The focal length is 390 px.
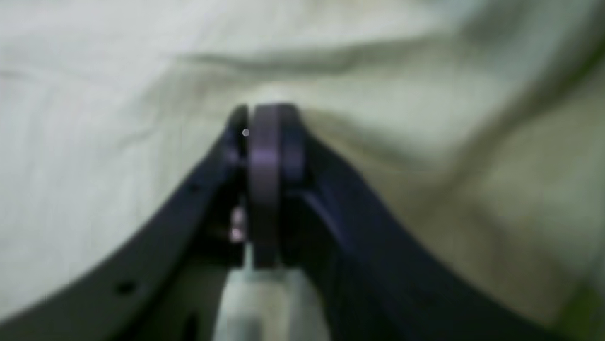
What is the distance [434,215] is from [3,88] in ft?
0.56

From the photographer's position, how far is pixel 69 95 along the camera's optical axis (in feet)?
0.47

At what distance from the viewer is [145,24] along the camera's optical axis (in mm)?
136

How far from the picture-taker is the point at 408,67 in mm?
117

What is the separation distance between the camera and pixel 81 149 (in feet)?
0.46

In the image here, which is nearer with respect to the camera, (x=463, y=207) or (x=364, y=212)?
(x=364, y=212)

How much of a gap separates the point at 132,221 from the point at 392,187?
0.297 ft

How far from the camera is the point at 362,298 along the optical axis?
6.5 centimetres

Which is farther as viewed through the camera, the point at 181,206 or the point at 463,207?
the point at 463,207

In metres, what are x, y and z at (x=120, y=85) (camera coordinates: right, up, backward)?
(-0.068, 0.031, -0.138)

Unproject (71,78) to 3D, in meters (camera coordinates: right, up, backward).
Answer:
(-0.090, 0.036, -0.143)

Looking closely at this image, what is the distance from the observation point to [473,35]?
0.11 metres

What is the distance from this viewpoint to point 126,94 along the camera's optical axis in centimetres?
13.7

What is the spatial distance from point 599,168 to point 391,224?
0.228ft

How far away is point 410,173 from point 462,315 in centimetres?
6.3

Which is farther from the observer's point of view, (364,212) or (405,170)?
(405,170)

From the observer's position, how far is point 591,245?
10.7 centimetres

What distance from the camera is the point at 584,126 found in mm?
107

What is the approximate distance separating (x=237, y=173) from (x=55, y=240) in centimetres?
9.9

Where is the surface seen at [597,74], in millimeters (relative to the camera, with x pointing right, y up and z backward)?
(78, 25, -107)

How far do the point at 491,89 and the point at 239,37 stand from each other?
7.8 centimetres
